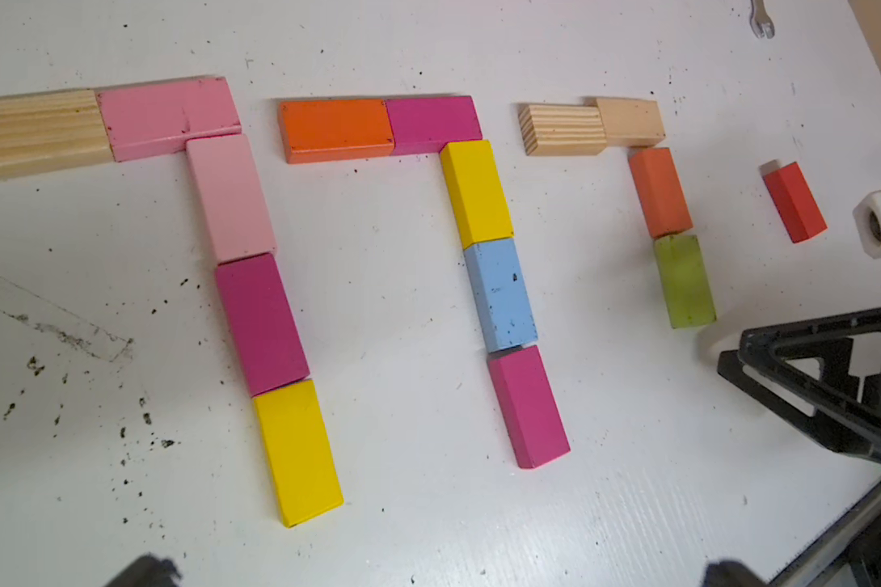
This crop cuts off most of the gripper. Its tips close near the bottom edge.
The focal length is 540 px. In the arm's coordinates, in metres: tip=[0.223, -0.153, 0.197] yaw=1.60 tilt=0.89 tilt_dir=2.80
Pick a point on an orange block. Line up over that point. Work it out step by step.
Orange block: at (659, 191)
Going straight down, the gripper lands at: (286, 522)
Gap right in the picture ≈ 0.245 m
Gap up in the picture ≈ 0.201 m
Picture right, in the arm's axes = (cos(yaw), sin(yaw)) = (cos(1.60), sin(1.60)) = (-0.029, 1.000)
Picture up, in the arm's axes = (-sin(yaw), cos(yaw)) = (-1.000, -0.029)
Move = gap right × picture right + gap up × picture up = 0.245 × (-0.029, 1.000) + 0.201 × (-1.000, -0.029) = (-0.208, 0.239) m
Goal = tip + move = (0.223, -0.153) + (-0.208, 0.239) = (0.015, 0.086) m
Distance to move = √((-0.208)² + 0.239²) = 0.317 m
Lined up before moving (within 0.02 m)? 0.317 ≥ 0.02, so no
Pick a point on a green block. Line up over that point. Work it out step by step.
Green block: at (684, 282)
Going straight down, the gripper lands at: (286, 522)
Gap right in the picture ≈ 0.265 m
Gap up in the picture ≈ 0.141 m
Picture right, in the arm's axes = (cos(yaw), sin(yaw)) = (cos(1.60), sin(1.60)) = (-0.029, 1.000)
Picture up, in the arm's axes = (-sin(yaw), cos(yaw)) = (-1.000, -0.029)
Move = gap right × picture right + gap up × picture up = 0.265 × (-0.029, 1.000) + 0.141 × (-1.000, -0.029) = (-0.149, 0.261) m
Goal = tip + move = (0.223, -0.153) + (-0.149, 0.261) = (0.074, 0.108) m
Distance to move = √((-0.149)² + 0.261²) = 0.301 m
Lined up before moving (within 0.02 m)? 0.301 ≥ 0.02, so no
